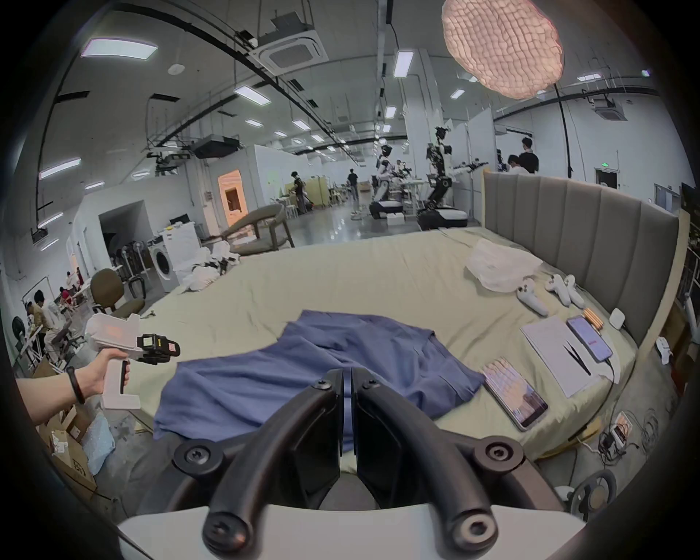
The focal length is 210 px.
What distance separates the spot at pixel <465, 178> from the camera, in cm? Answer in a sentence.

Along the camera's viewing axis, the spot at pixel <465, 178> is 310.7 cm out.

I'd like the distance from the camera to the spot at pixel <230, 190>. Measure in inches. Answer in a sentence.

The z-distance from the camera to the spot at pixel <230, 190> is 256.2 in.

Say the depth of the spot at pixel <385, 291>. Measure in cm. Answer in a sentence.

The distance between the lens and the spot at pixel <385, 291> is 62.7 cm.

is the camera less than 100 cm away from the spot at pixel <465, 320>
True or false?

True.

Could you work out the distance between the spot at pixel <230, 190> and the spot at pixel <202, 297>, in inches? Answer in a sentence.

As the crow flies, the spot at pixel <230, 190> to the spot at pixel <202, 297> is 303.2 in.

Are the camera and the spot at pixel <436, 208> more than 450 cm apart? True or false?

False.

